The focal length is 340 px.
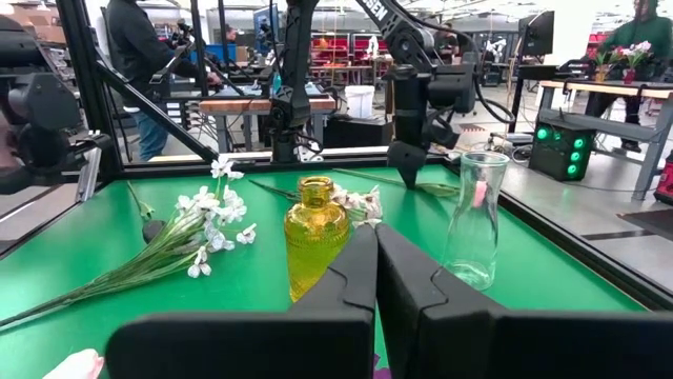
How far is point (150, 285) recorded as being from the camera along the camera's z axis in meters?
0.397

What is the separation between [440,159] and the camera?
0.835 meters

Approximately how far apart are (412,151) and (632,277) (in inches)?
13.04

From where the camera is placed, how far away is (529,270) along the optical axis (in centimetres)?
42.0

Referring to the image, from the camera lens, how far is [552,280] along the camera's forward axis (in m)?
0.399

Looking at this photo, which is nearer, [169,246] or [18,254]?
[169,246]

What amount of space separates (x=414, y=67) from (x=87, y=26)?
61.1cm

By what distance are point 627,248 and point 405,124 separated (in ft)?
8.026

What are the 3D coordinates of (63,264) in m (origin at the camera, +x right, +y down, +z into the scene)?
(-0.356, 0.103, 0.441)

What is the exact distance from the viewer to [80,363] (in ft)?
0.868

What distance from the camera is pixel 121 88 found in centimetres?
67.6

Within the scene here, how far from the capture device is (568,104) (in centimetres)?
353.9

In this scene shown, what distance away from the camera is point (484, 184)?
1.119ft

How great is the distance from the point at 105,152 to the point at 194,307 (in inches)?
20.89

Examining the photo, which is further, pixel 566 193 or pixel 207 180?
pixel 566 193

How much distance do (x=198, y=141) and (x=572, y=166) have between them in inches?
143.81

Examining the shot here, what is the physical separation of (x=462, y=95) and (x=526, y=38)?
3.506m

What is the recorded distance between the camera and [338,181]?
72.5 cm

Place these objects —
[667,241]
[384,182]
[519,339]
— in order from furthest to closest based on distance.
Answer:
[667,241] > [384,182] > [519,339]

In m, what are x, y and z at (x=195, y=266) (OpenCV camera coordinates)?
(-0.165, 0.095, 0.401)

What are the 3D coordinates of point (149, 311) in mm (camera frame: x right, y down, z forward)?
(-196, 132, 358)

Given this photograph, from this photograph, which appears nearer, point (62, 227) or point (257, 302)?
point (257, 302)

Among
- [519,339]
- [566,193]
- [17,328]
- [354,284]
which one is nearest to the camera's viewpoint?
[519,339]
